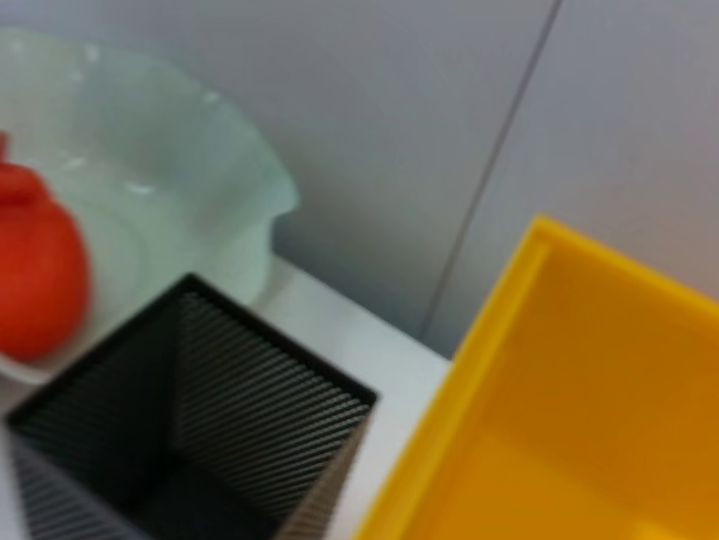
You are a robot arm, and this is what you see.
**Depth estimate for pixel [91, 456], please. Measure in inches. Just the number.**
9.4

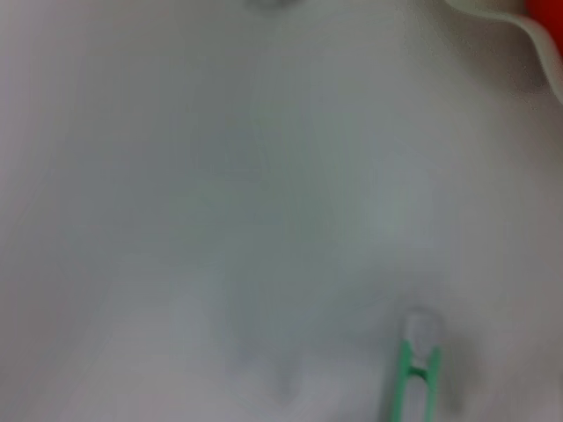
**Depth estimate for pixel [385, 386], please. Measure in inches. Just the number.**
8.8

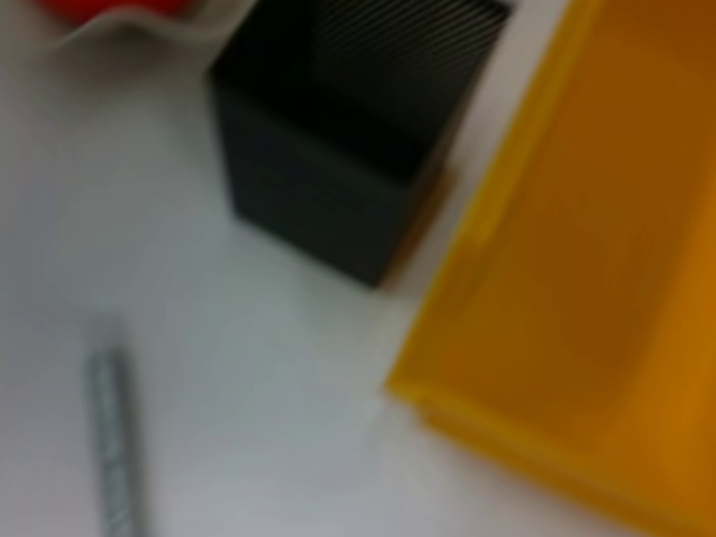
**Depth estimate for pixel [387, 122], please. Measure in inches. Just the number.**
13.7

